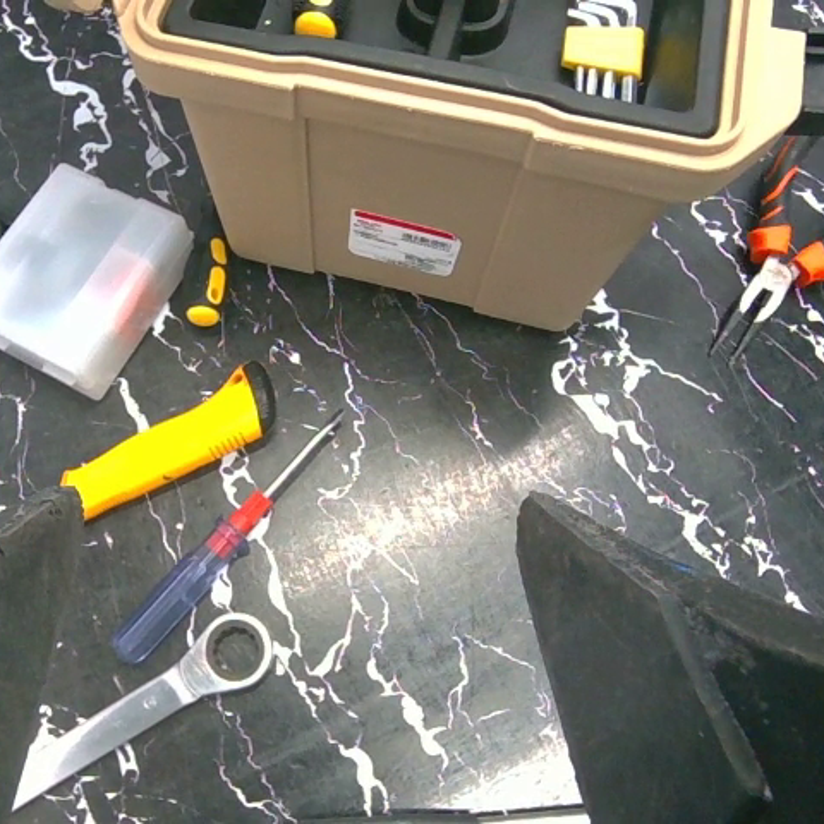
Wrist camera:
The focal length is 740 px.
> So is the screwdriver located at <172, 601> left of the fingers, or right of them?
left
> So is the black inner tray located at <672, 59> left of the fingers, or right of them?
right
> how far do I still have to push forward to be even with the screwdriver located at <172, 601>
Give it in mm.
80
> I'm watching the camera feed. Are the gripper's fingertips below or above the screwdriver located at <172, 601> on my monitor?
above
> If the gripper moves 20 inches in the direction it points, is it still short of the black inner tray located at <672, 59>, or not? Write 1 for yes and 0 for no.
0
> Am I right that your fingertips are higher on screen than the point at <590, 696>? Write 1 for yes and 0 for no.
1
